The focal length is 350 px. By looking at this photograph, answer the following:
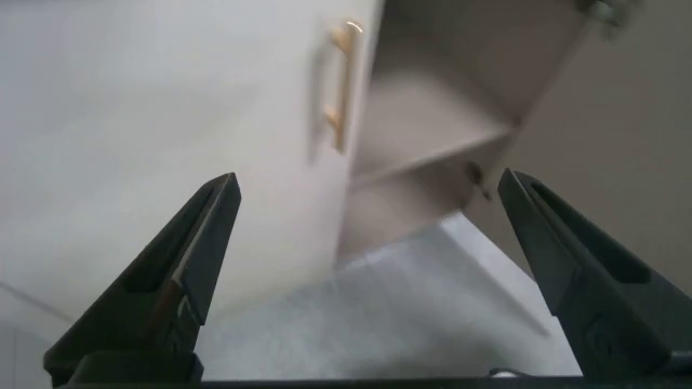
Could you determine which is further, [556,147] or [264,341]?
[264,341]

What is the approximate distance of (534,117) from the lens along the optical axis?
560 millimetres

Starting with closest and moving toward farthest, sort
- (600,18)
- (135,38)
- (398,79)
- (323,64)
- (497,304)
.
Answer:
(135,38) → (323,64) → (600,18) → (398,79) → (497,304)

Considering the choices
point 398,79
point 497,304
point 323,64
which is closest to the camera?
point 323,64

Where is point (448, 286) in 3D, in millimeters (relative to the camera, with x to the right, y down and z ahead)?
(275, 239, 929)

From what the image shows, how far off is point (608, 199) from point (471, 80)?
0.31 m

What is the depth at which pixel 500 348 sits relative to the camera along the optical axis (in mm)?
868

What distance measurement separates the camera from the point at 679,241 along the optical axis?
0.47 m

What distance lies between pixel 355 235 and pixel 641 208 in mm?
479

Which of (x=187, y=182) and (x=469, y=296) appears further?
(x=469, y=296)

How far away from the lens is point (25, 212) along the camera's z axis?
0.881ft

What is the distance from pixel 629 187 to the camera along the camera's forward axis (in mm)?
488

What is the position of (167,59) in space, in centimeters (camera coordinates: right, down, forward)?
(-10.8, -8.4, 21.4)

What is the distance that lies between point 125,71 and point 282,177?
0.20 meters

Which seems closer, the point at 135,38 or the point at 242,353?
the point at 135,38

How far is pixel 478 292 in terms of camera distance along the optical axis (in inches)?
36.72

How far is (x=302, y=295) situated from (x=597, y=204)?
626mm

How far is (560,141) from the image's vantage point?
541 millimetres

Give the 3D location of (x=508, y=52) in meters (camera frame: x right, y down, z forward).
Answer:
(0.271, -0.238, 0.575)

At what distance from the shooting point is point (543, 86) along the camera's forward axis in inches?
21.10

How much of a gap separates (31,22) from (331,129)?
0.785ft

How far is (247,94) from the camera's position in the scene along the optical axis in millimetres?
270

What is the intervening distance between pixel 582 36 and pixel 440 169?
426mm
